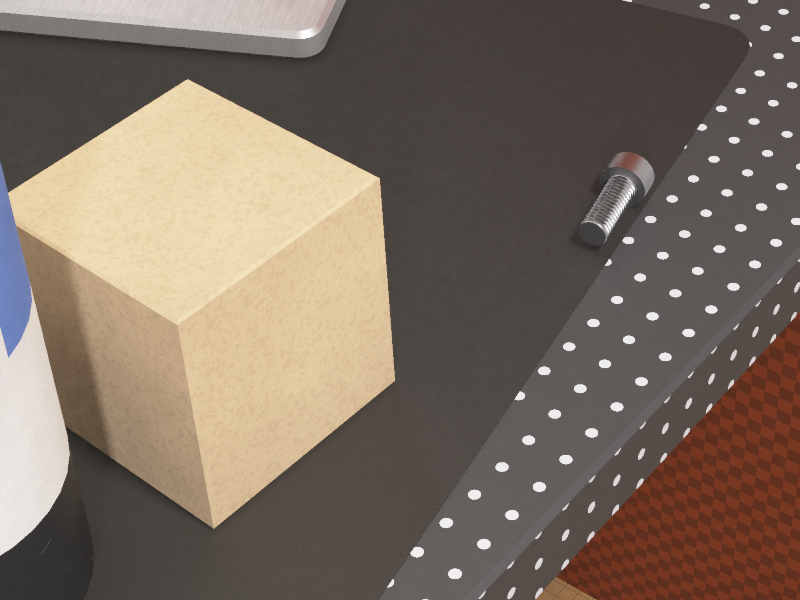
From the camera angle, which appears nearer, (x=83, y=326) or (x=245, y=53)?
(x=83, y=326)

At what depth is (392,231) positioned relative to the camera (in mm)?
601

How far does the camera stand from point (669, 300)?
1.872 feet

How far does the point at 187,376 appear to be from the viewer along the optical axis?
0.472 m

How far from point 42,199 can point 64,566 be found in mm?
97

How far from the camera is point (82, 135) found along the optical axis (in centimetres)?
64.9

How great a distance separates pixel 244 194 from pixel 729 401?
667 millimetres

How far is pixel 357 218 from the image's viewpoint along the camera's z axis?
49.9cm

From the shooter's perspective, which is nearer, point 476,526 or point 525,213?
point 476,526

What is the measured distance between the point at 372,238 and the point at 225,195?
42 mm

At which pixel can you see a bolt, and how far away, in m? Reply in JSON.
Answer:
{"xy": [616, 195], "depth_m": 0.590}

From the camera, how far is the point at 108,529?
51.3 centimetres

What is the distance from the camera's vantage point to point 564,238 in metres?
0.594

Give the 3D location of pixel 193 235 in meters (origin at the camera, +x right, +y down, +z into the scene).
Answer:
(-0.053, -0.017, 0.484)

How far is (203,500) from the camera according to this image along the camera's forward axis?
0.505 m

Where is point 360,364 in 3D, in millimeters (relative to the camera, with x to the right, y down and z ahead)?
(-11, 18, 531)

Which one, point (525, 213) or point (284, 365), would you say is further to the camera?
point (525, 213)

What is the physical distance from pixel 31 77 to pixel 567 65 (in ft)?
0.631
